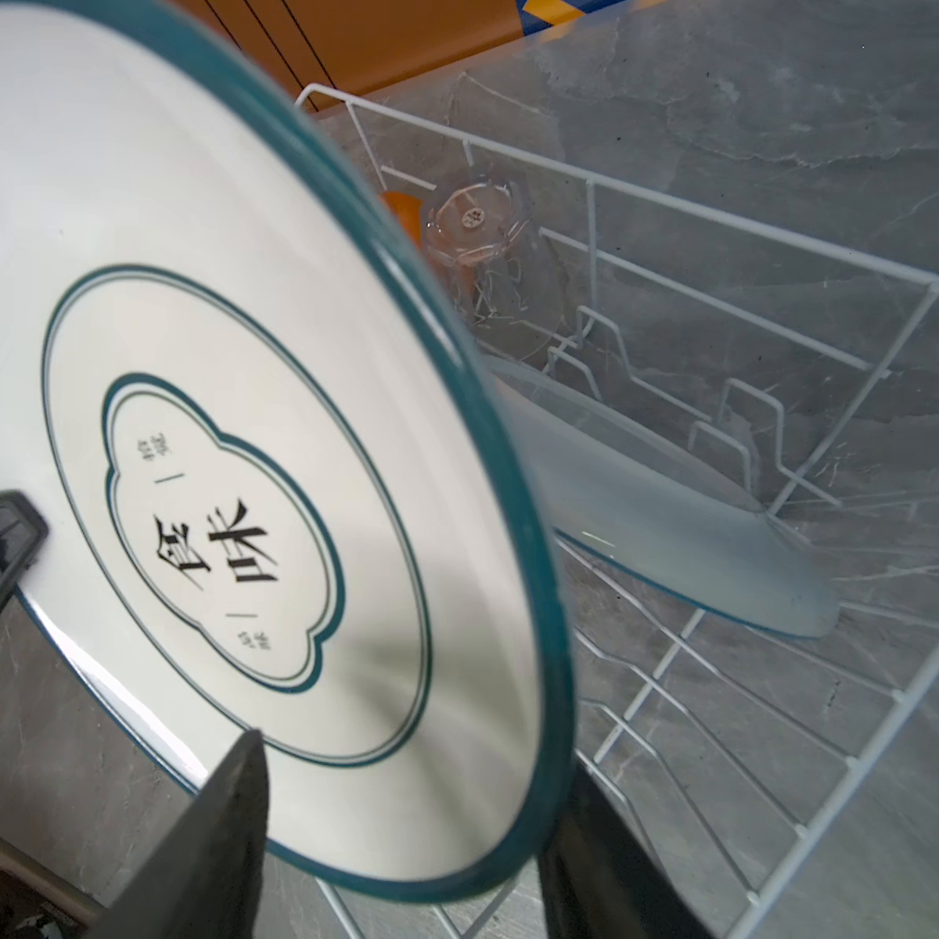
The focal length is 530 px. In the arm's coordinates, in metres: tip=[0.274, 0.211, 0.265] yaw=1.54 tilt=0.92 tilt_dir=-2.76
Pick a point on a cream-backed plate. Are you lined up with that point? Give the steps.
Cream-backed plate: pixel (188, 354)
Going straight down, the gripper lands at: (406, 750)
Gap right in the picture ≈ -0.022 m
Gap up in the picture ≈ 0.064 m
Picture right, in the arm's axes = (cos(yaw), sin(yaw)) = (cos(1.54), sin(1.54)) = (0.031, 1.000)
Picture up, in the arm's axes = (-sin(yaw), cos(yaw)) = (-1.000, 0.031)
Move = gap right · picture right + gap up · picture up = -0.022 · (0.031, 1.000) + 0.064 · (-1.000, 0.031) = (-0.065, -0.020) m
New position = tip + move = (0.274, 0.211) + (-0.065, -0.020) = (0.209, 0.191) m
Distance to move = √((-0.065)² + (-0.020)²) = 0.068 m
Lined up (within 0.02 m)? 0.068 ≥ 0.02, so no
